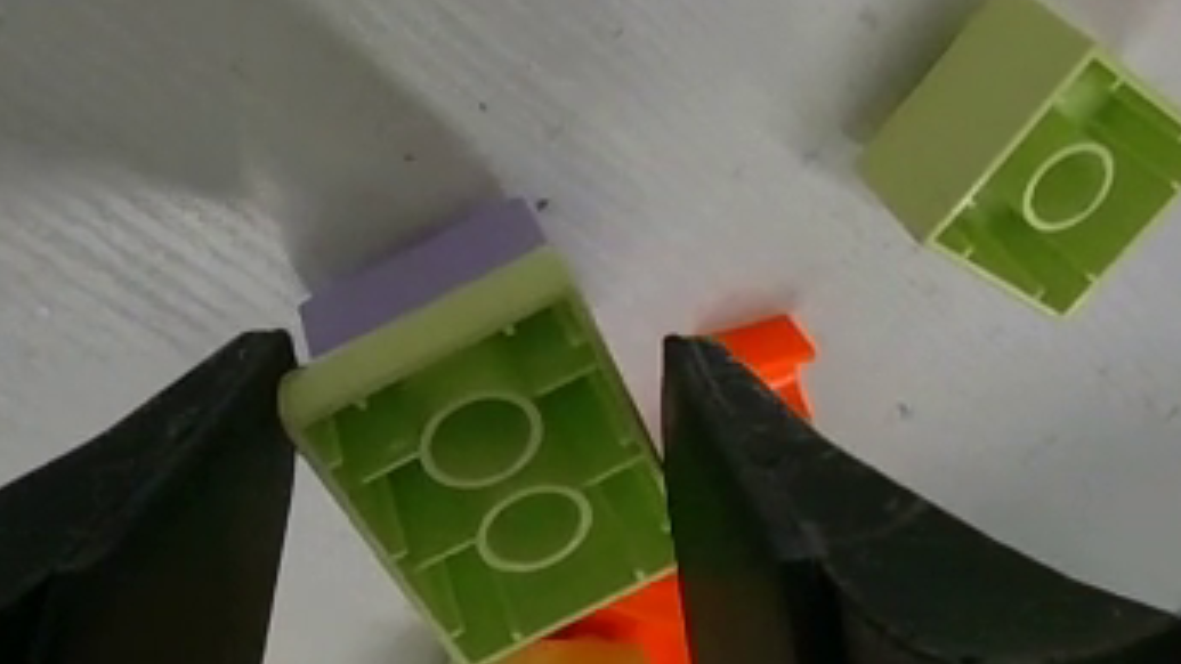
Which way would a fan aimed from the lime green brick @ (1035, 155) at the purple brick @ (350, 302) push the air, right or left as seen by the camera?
left
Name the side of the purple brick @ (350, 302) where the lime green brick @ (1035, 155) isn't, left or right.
left
